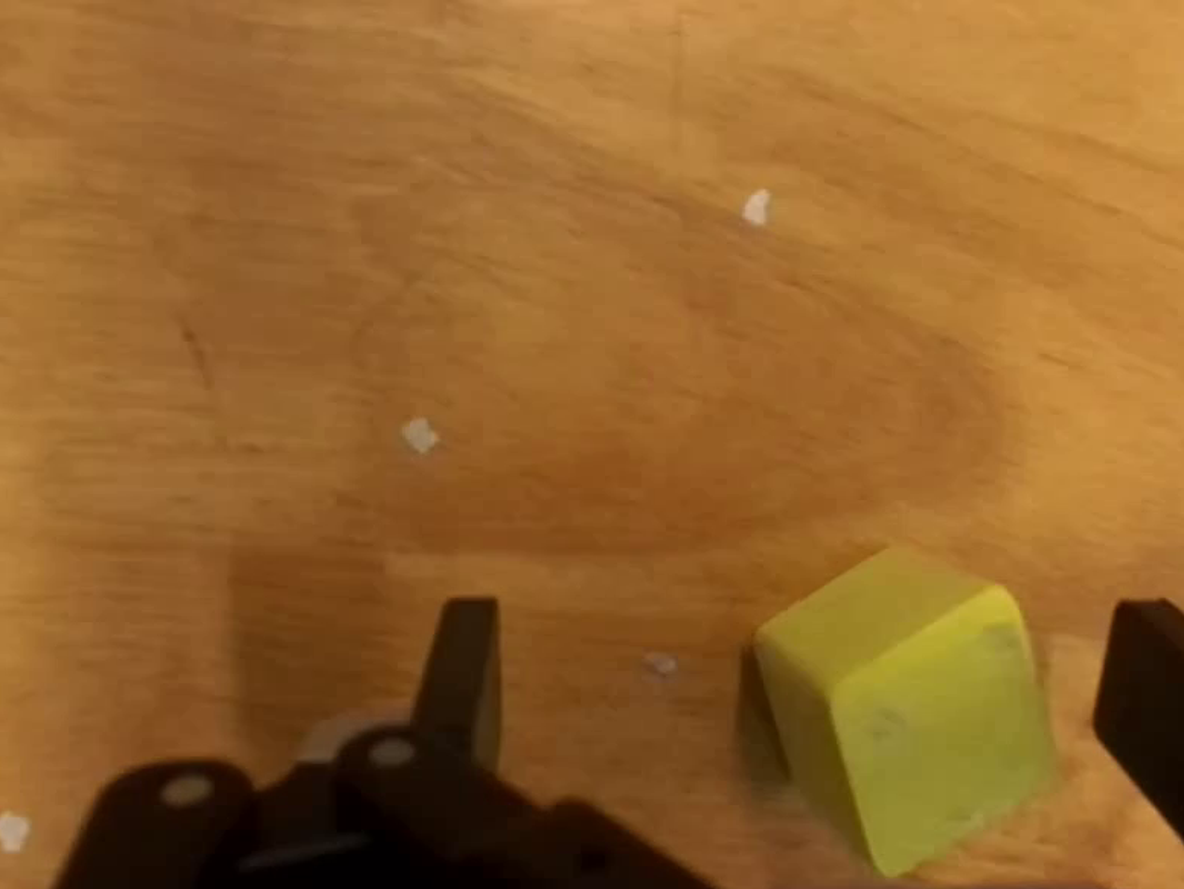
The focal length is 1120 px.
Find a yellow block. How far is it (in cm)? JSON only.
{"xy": [910, 717], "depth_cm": 15.7}
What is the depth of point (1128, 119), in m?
0.18
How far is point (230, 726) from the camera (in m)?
0.17
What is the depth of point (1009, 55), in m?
0.17
